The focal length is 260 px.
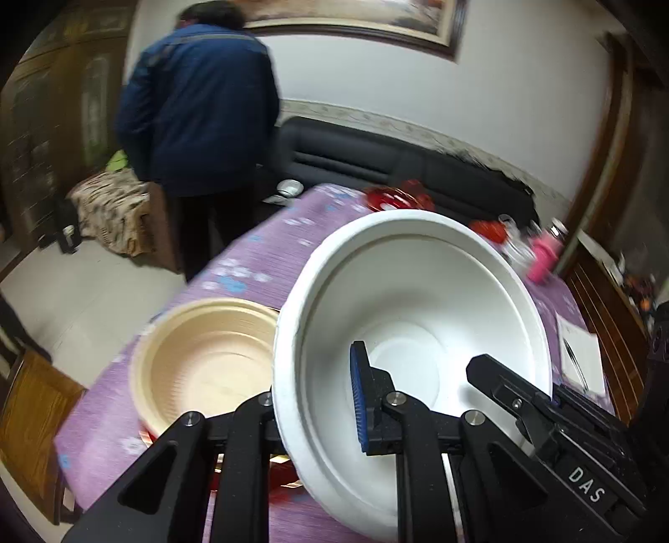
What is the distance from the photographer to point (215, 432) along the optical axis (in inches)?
2.68

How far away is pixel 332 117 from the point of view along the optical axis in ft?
4.943

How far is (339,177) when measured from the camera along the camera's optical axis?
1443mm

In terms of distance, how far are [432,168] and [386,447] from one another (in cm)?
156.4

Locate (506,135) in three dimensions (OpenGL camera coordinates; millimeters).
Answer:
(1151, 969, -1216)

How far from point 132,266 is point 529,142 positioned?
278.3 cm

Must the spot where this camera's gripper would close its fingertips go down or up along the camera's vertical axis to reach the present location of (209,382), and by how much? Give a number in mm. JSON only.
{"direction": "down", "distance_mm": 57}

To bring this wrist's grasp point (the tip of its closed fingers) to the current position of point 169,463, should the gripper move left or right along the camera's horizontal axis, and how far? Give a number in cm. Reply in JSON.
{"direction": "left", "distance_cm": 4.9}

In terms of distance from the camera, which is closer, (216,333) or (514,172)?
(216,333)

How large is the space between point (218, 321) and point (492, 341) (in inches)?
8.88

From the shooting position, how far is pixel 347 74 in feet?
4.256

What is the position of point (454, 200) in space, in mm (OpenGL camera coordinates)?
(721, 485, -1365)

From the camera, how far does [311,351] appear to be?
3.82 inches

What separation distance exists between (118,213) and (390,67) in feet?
6.457

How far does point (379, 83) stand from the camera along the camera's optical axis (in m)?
1.288

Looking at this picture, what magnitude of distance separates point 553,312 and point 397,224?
64.9 cm

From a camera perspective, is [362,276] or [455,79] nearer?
[362,276]

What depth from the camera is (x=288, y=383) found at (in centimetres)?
7.1

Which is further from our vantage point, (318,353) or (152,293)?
(152,293)

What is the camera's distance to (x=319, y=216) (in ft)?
1.882

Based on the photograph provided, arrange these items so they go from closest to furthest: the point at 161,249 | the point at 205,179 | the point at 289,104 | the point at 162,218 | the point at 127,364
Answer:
the point at 127,364 → the point at 205,179 → the point at 162,218 → the point at 161,249 → the point at 289,104

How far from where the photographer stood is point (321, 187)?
27.86 inches

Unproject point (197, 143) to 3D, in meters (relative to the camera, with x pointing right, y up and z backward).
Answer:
(-0.385, 0.388, -0.572)

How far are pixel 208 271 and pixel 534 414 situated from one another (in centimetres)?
41.6

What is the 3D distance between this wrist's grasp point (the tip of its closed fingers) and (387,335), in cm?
3.4

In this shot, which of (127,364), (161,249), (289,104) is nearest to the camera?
(127,364)

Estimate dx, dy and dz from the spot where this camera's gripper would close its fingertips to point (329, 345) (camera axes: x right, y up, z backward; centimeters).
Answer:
(-0.2, 0.7, 2.0)
